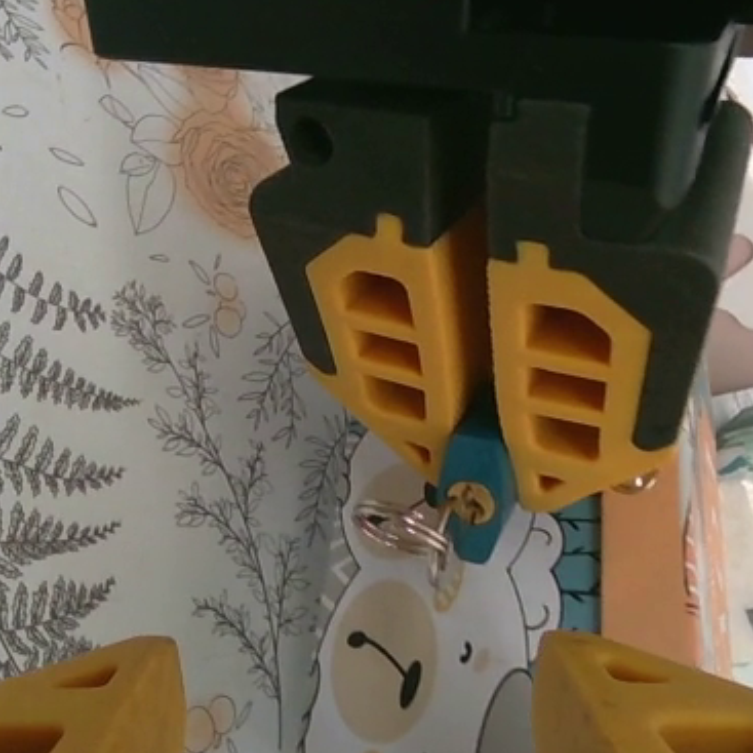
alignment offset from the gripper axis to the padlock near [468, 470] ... Right: 0.018 metres; up: 0.002 metres.
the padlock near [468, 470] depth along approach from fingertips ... 0.041 metres.
